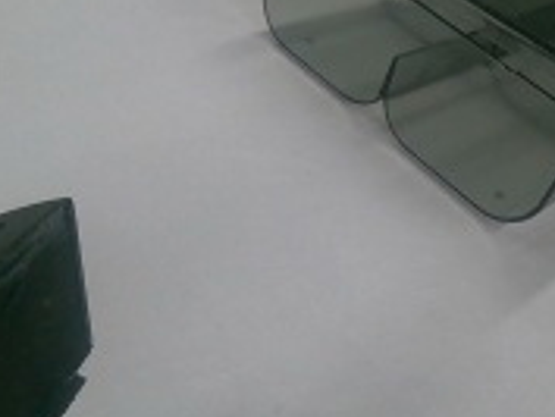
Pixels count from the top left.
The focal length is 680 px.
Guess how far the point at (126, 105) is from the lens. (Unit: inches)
7.9 in.
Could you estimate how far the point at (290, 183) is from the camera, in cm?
19.0 cm.
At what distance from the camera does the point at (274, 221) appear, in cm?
17.8 cm.
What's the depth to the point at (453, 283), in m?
0.174 m.
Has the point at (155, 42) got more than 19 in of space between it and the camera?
No.
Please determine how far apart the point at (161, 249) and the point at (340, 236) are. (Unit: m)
0.046 m.
